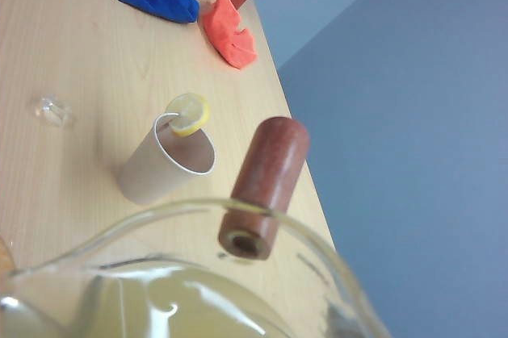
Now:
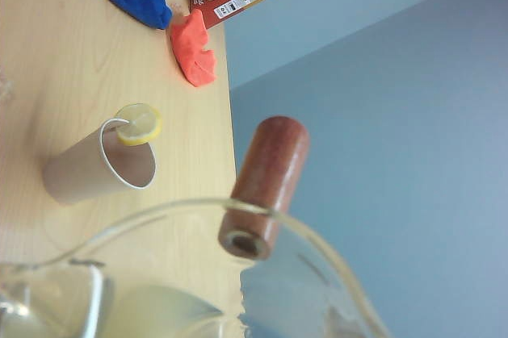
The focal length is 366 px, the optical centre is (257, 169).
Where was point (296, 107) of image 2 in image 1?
[350, 64]
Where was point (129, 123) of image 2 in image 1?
[179, 114]
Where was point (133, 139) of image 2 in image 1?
[186, 129]
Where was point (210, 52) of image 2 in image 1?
[245, 30]
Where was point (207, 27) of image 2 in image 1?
[236, 7]
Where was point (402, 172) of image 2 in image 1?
[486, 99]
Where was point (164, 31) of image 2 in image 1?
[196, 23]
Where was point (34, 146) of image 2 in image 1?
[104, 159]
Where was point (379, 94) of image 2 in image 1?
[439, 22]
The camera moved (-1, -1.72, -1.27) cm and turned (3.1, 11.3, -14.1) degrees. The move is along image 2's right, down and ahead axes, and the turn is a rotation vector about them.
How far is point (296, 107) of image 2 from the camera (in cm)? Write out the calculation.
In image 1: (350, 64)
Lens distortion: small
Without the rotation = (350, 64) rotated by (-3.1, -11.3, 14.1) degrees = (295, 104)
Parallax in y = 104 - 107 = -3 px, too small to triangulate
Depth by eye ≈ 229.4 cm
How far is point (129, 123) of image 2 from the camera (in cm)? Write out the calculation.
In image 1: (179, 114)
Lens distortion: small
Without the rotation = (179, 114) rotated by (-3.1, -11.3, 14.1) degrees = (116, 104)
Parallax in y = 104 - 123 = -19 px
Pixels from centre = 104 - 169 = -65 px
Depth = (focal length · move down - pixels from centre · move ahead) / parallax = (366 · (-1.72) - (-65) · (-1.27)) / (-19) = (-629.52 - 82.55) / (-19) = -712.07 / (-19) = 37.5 cm
